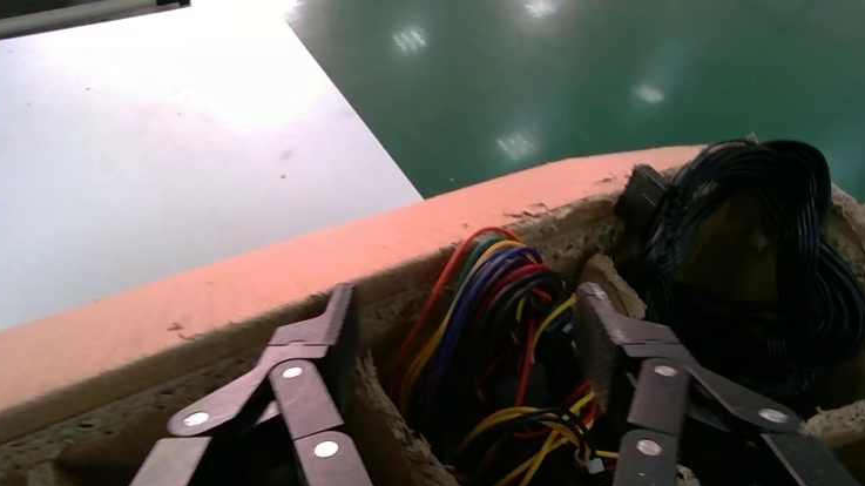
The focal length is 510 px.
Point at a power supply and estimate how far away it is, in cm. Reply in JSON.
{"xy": [507, 352], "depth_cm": 17.6}
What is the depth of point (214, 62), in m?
0.671
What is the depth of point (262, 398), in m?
0.111
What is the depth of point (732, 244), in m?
0.226
